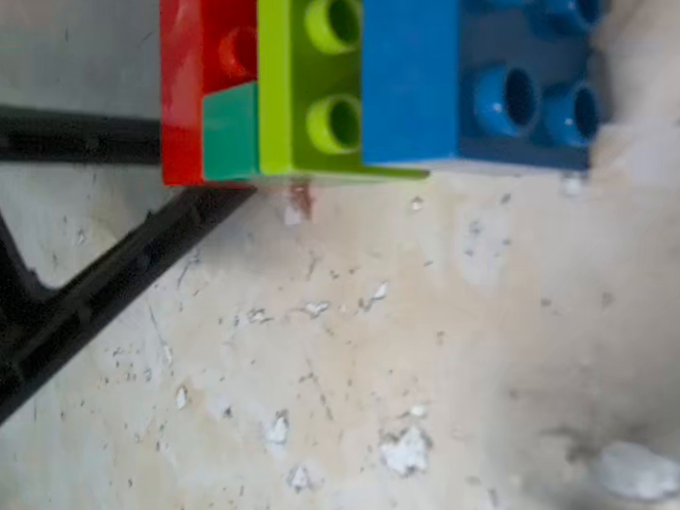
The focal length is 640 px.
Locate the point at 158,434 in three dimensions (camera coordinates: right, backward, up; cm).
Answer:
(-5.7, -23.2, -5.5)

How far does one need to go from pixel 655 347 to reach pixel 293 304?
9.6 cm

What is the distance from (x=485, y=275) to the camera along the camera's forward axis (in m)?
0.115

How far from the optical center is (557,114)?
8.6cm

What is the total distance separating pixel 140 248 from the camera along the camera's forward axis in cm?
16.0

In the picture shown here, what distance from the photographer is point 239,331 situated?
187 millimetres

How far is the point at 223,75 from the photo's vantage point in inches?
5.02

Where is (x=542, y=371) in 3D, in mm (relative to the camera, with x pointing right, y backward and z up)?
(35, -105, -18)

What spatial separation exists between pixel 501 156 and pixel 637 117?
0.084 ft

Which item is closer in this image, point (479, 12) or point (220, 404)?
point (479, 12)

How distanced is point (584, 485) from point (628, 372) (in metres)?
0.020

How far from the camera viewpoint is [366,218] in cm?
14.2

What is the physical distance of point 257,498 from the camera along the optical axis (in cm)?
18.2

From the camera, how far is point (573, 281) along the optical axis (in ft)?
0.327

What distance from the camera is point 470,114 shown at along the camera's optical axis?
7.8 centimetres

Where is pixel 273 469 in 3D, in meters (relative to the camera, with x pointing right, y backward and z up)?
(-0.015, -0.175, -0.052)

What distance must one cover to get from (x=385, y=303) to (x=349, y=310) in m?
0.012

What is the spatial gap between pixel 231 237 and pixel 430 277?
0.079m
